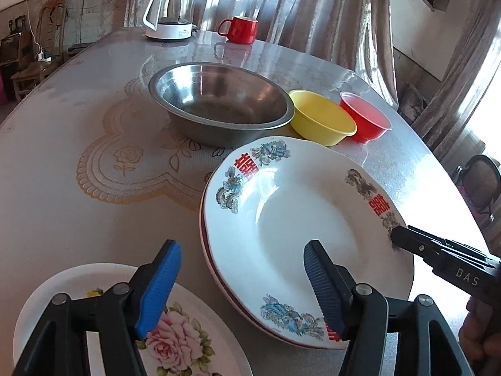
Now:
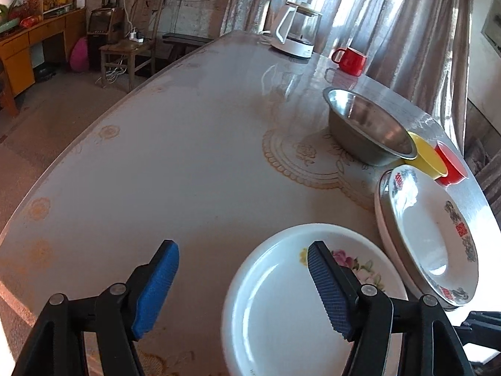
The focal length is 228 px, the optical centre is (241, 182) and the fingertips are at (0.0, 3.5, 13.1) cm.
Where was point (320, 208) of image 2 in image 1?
[124, 230]
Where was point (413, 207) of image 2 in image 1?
[286, 191]
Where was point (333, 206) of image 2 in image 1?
[146, 222]
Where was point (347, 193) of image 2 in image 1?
[176, 197]
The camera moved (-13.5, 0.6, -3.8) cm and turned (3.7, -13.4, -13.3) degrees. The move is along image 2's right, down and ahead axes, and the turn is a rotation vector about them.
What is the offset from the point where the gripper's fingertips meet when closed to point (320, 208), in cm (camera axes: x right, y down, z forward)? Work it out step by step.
Match in image 1: (124, 230)
Lens distortion: too large to triangulate
Depth by eye ~ 21.6 cm
Right of the camera ~ 7.8 cm
Down from the camera ~ 2.6 cm
From the fingertips = (right, down, depth) - fingertips = (7.8, 2.6, 21.6) - (0.0, 3.5, 13.1) = (7.8, -0.9, 8.5) cm
Would the fingertips close on that exact spot? no
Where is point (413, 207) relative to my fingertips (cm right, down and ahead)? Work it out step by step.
Match in image 1: (286, 191)
Lens distortion: too large to triangulate
Depth by eye ~ 22.3 cm
Right of the camera ~ 21.5 cm
Down from the camera ~ 3.1 cm
From the fingertips = (right, down, depth) - fingertips = (21.5, 3.1, 22.3) - (0.0, 3.5, 13.1) = (21.5, -0.4, 9.2) cm
Would the fingertips close on that exact spot? no
